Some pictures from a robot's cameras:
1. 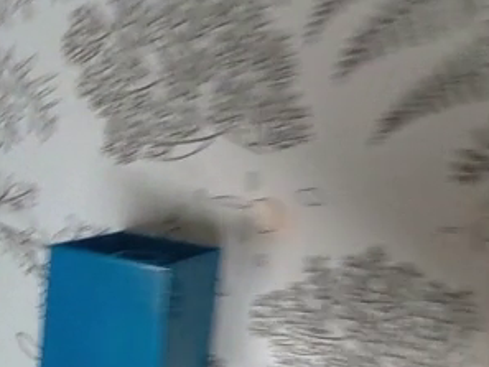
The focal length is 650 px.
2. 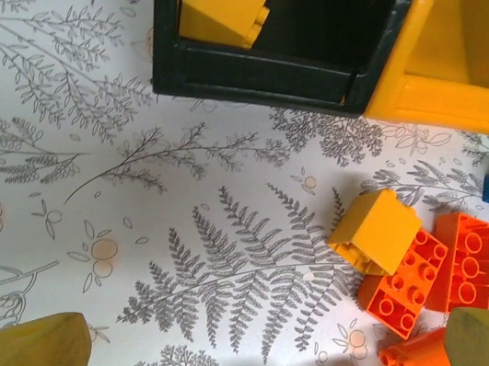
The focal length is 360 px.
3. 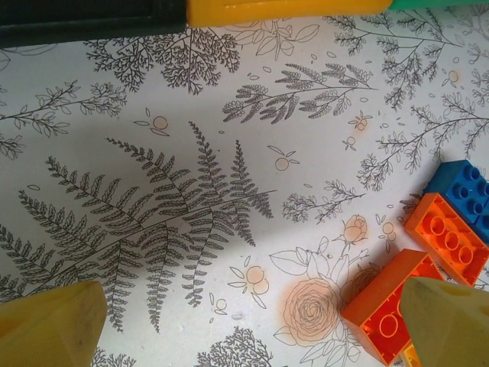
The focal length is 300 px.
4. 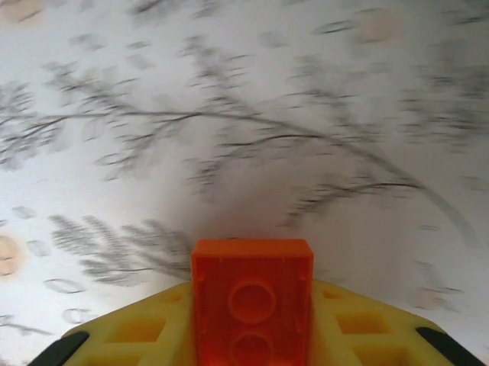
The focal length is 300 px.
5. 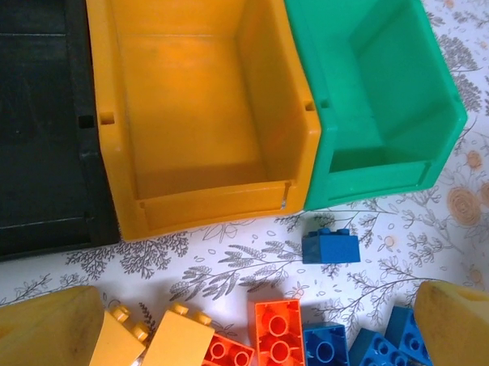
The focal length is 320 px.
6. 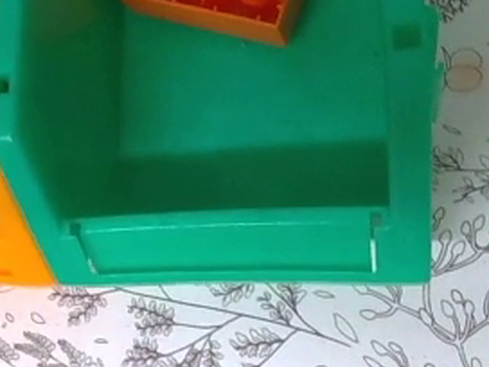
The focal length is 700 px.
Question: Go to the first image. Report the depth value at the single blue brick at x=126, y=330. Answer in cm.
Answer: 14.9

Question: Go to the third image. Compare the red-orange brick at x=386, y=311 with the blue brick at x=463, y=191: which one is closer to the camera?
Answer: red-orange brick

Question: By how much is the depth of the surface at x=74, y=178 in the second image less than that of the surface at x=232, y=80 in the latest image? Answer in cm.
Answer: 7.0

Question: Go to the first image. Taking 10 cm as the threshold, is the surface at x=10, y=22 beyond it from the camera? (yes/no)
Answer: yes

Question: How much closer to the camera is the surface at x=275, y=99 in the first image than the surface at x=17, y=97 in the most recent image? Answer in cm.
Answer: 3.0

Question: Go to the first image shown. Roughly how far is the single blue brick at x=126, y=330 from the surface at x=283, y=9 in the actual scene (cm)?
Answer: 8.8

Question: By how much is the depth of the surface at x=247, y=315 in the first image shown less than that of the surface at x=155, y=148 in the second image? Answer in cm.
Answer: 3.7

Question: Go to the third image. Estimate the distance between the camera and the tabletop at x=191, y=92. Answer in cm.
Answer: 16.6

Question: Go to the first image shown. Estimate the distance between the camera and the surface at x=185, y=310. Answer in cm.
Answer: 15.6

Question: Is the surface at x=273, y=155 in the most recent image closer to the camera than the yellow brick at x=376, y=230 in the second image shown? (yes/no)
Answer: no

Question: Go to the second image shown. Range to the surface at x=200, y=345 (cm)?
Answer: 19.1

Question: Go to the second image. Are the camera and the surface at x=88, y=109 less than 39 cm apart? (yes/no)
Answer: yes

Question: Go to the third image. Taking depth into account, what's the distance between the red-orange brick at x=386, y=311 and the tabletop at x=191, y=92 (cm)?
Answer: 16.7

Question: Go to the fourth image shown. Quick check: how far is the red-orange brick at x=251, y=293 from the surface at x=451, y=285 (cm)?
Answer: 7.2

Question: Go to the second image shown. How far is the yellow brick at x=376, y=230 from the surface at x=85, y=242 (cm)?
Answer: 15.6

